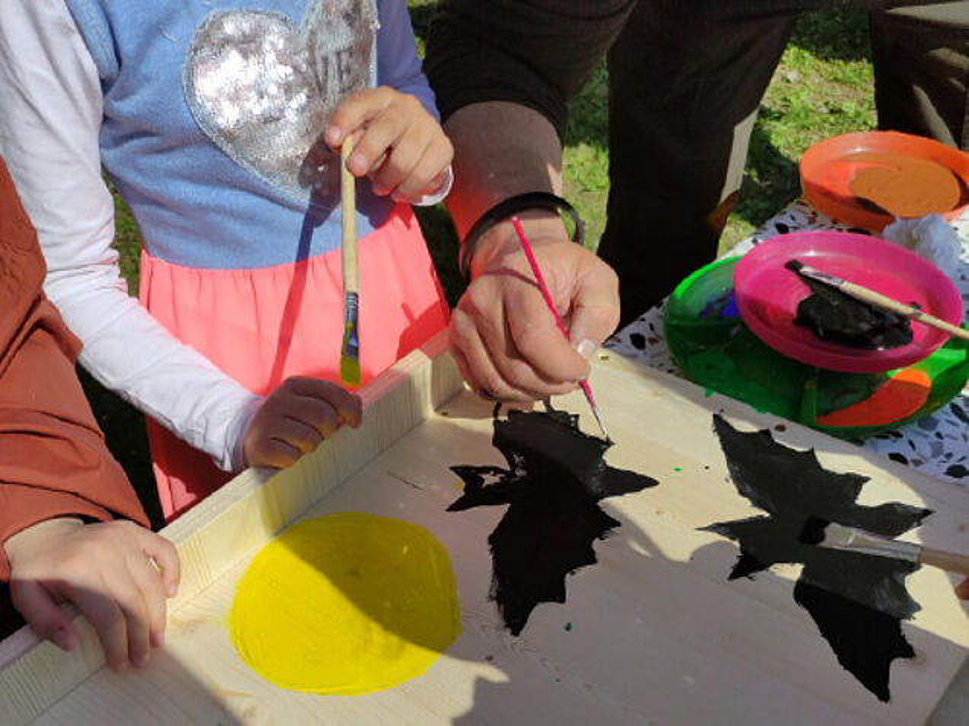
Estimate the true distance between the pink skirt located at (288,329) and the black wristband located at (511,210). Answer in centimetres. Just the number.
17.6
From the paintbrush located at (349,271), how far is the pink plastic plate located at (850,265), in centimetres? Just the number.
38.5
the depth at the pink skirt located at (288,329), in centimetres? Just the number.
99.1
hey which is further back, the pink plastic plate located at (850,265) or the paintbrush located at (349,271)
pink plastic plate
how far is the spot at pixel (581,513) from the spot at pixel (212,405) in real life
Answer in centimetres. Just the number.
24.6
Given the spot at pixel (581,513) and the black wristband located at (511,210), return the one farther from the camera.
black wristband located at (511,210)
